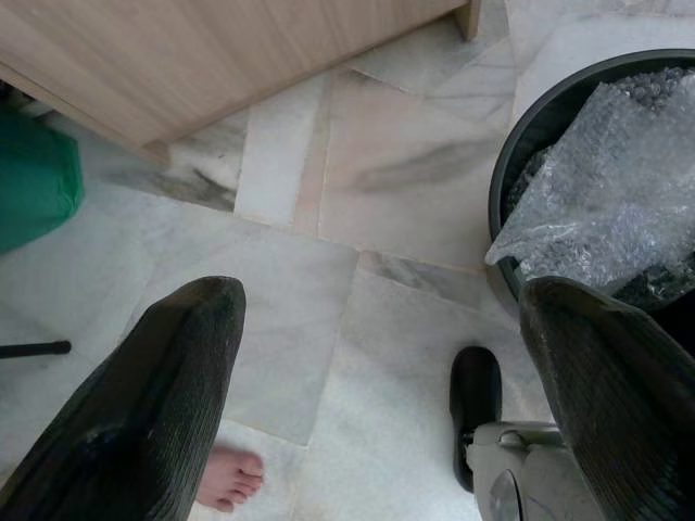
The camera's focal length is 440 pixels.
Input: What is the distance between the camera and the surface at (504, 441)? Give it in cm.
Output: 35
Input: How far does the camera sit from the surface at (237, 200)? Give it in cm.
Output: 68
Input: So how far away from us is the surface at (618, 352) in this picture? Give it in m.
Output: 0.07
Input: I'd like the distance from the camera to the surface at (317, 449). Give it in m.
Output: 0.61
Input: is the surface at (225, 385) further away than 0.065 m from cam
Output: Yes
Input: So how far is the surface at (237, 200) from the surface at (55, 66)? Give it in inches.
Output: 11
